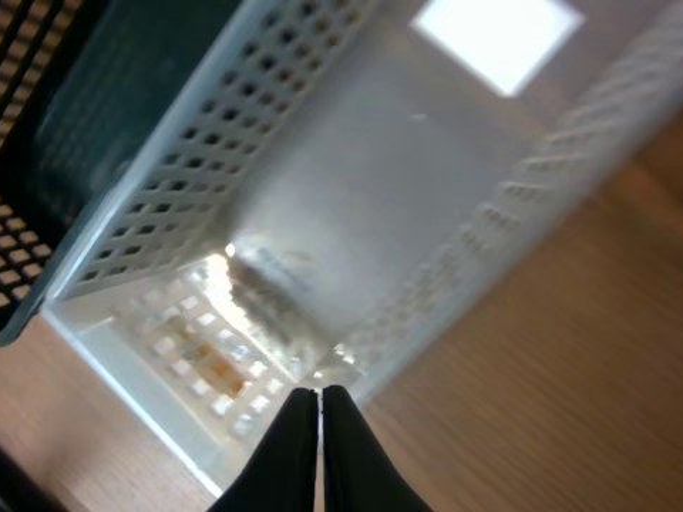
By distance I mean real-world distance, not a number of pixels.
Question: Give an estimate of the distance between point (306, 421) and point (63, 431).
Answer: 32.2 cm.

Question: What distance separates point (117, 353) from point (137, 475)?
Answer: 15.2 cm.

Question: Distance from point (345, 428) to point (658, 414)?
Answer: 23.1 cm.

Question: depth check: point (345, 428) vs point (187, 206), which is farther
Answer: Point (187, 206).

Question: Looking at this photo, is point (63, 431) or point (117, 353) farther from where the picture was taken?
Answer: Point (63, 431).

